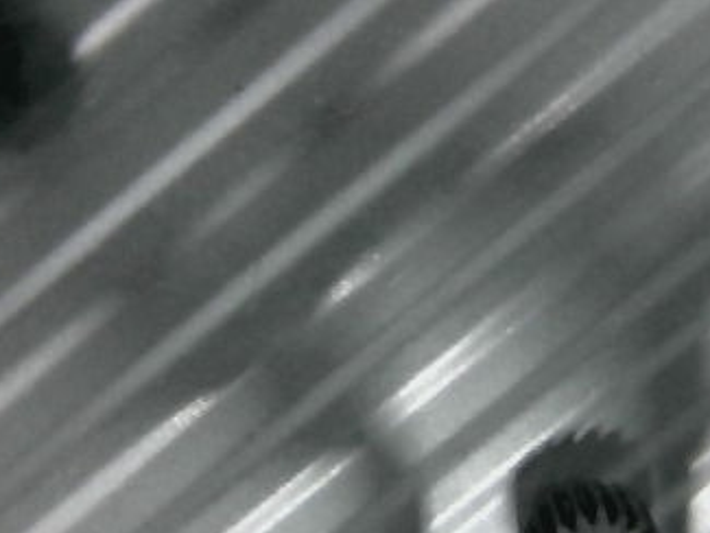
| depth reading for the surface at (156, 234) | 15.7 cm |
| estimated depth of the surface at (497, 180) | 15.2 cm |
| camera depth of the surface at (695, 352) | 15.6 cm |
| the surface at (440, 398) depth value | 15.9 cm |
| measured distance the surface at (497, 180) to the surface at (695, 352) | 4.2 cm |
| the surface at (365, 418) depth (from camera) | 16.1 cm |
